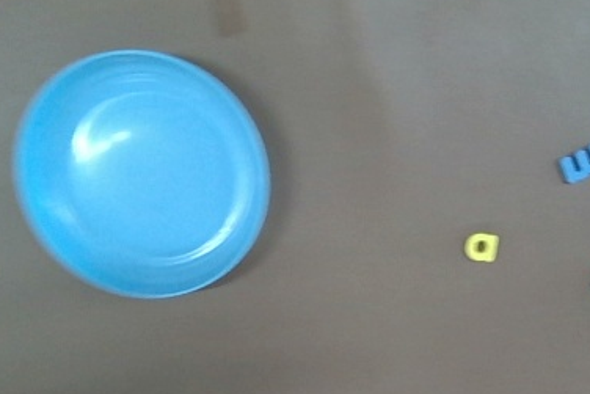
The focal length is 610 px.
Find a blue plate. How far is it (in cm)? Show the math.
Position in the image: (142, 171)
Edges: (14, 174), (269, 174)
Apparent size = 269 - 14 = 255 px
Actual size ≈ 20.1 cm
Depth = focal length * actual size / apparent size = 610 * 20.1 / 255 = 48.1 cm
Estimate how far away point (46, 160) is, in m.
0.490
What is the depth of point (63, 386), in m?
0.555
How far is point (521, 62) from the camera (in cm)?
50.1
